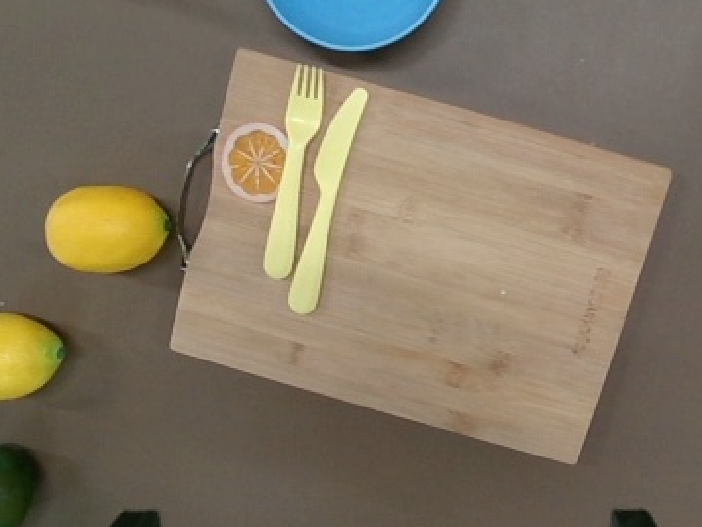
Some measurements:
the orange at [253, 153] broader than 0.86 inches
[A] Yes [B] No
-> A
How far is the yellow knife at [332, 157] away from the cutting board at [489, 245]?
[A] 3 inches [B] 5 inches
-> B
